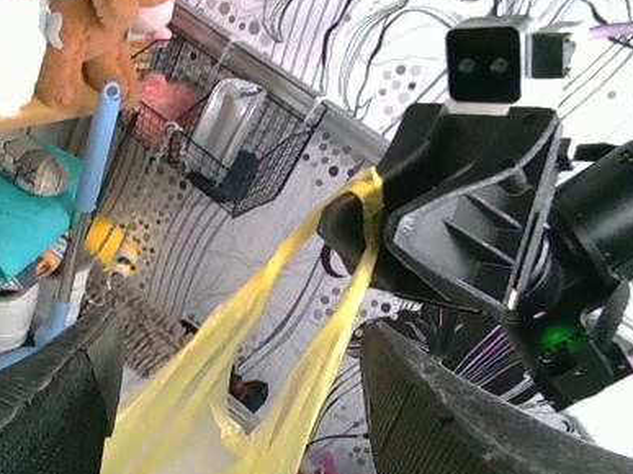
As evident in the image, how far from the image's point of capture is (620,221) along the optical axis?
384 millimetres

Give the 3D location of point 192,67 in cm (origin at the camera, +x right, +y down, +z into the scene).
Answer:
(-18.2, -24.7, 92.4)

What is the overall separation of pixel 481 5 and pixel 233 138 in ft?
1.103

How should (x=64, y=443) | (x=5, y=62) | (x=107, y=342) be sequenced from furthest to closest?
(x=5, y=62)
(x=107, y=342)
(x=64, y=443)

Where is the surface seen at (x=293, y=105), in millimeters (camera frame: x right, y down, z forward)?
(-33, -182, 888)

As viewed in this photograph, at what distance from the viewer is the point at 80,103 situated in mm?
674

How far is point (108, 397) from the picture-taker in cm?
13.0

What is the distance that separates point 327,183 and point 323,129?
0.077m

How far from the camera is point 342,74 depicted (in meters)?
0.877

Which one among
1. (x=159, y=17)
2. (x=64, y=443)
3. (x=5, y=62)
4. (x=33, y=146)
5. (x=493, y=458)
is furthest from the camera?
(x=159, y=17)

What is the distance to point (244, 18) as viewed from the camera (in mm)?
914

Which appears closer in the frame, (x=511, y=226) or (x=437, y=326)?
(x=511, y=226)

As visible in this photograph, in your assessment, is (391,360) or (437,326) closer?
(391,360)

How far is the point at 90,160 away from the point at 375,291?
453mm

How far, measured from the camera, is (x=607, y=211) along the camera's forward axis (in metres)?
0.385

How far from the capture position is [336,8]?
2.814ft

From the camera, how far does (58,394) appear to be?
9.5cm

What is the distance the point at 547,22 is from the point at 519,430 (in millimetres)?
766

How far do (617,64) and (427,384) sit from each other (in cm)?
74.6

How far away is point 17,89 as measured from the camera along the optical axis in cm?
58.5

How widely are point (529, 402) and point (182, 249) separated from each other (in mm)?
582

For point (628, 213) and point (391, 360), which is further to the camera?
point (628, 213)

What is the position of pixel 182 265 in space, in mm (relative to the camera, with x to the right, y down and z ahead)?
(-230, 49, 1072)
